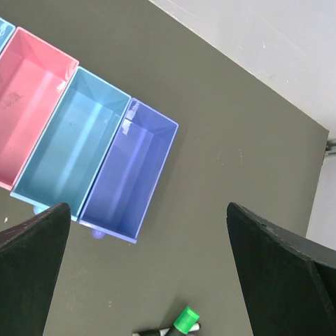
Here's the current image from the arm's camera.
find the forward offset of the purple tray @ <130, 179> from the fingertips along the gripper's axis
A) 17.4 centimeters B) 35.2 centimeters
A
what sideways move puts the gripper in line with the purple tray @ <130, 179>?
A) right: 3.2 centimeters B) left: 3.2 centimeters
B
